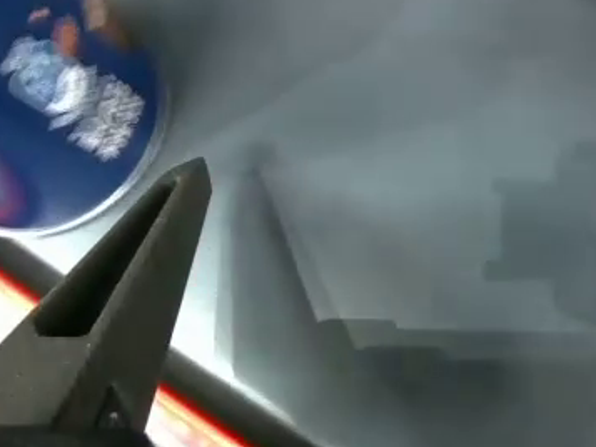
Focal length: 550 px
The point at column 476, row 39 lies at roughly 145 mm from the camera.
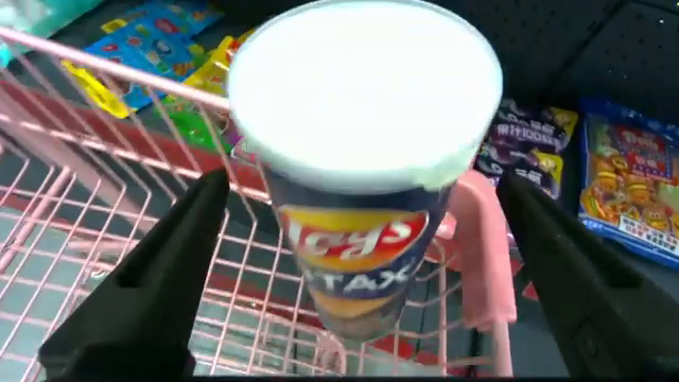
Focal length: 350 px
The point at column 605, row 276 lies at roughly 83 mm from the camera.
